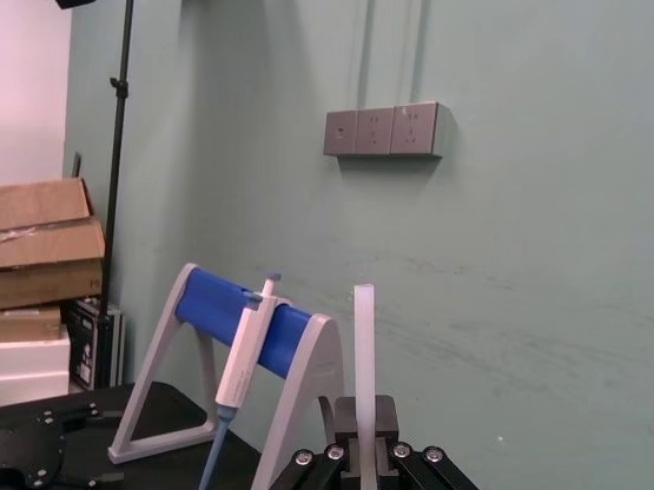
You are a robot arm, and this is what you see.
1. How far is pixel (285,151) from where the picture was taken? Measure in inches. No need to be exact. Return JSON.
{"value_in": 42}
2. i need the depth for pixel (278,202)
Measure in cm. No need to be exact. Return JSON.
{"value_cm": 108}
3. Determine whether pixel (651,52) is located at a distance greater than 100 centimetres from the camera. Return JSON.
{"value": false}
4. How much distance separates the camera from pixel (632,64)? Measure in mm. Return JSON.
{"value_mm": 588}
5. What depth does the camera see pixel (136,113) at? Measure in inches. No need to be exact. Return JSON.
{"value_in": 66}
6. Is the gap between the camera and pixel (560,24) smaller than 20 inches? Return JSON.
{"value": false}
